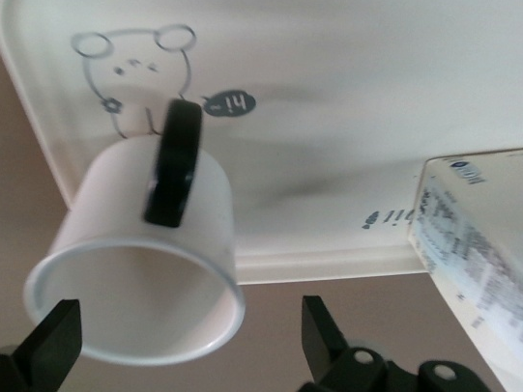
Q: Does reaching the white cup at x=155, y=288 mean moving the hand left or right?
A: Left, no doubt.
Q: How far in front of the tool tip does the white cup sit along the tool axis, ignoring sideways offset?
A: Approximately 52 mm.
